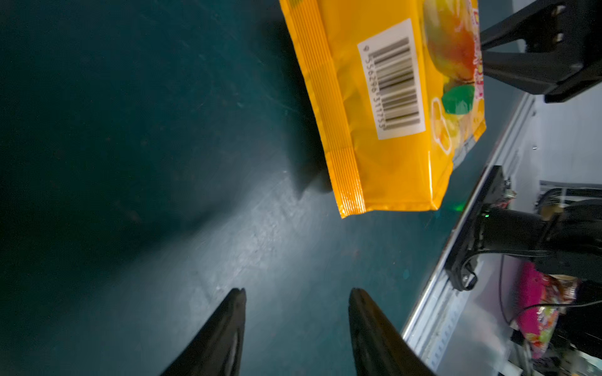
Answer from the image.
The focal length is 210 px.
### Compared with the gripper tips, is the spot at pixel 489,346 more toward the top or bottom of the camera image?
Bottom

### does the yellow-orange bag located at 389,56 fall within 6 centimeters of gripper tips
No

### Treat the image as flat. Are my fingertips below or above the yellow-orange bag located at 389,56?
Below

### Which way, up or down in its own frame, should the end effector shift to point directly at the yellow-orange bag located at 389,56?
Up

